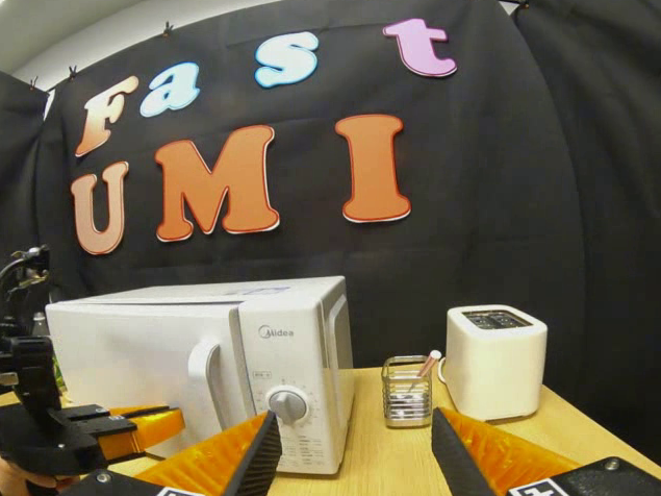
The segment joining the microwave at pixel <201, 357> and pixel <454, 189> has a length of 65 centimeters.
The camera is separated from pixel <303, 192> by 74 centimeters.
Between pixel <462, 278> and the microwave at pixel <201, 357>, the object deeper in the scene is pixel <462, 278>.
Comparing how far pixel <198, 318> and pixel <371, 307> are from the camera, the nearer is pixel <198, 318>.
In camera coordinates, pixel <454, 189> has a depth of 71 centimeters.
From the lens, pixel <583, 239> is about 64 centimeters away.
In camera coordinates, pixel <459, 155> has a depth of 71 centimeters.
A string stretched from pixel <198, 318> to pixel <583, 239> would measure 82 centimeters.
